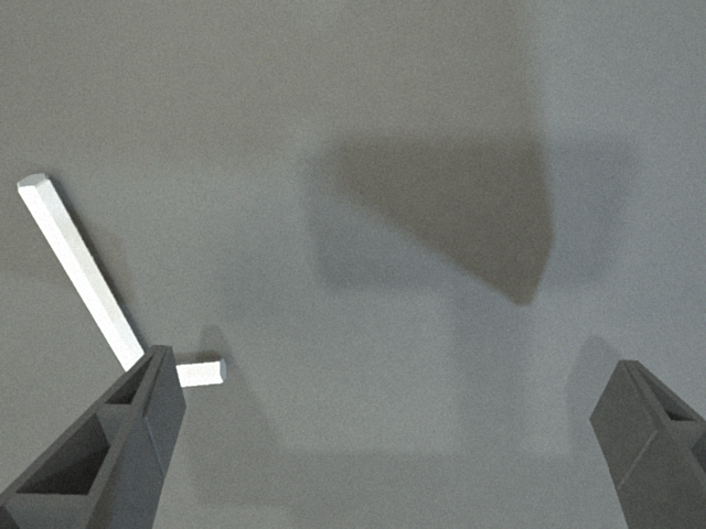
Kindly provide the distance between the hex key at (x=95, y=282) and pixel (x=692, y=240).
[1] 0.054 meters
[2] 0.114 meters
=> 2
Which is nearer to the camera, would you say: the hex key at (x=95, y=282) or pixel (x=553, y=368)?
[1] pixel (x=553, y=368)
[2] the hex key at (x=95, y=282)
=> 2
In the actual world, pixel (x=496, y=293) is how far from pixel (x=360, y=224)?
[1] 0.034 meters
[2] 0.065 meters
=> 1
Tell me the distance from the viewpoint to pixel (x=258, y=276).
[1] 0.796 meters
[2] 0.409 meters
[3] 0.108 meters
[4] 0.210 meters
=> 3
